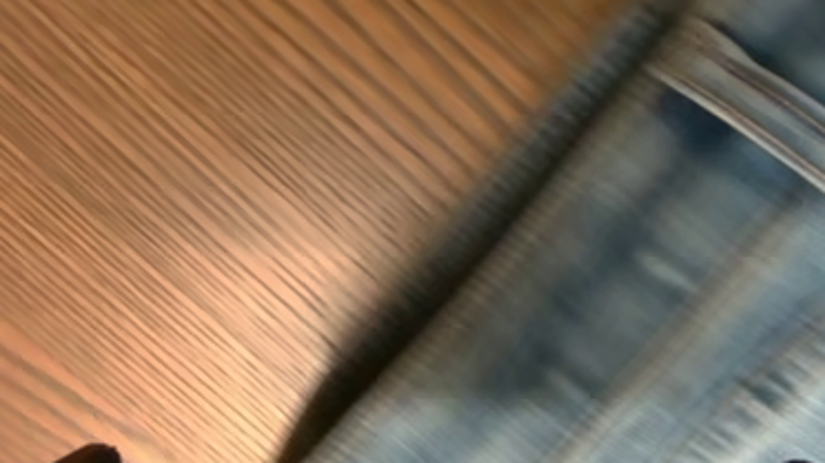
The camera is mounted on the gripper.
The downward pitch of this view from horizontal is 66 deg.
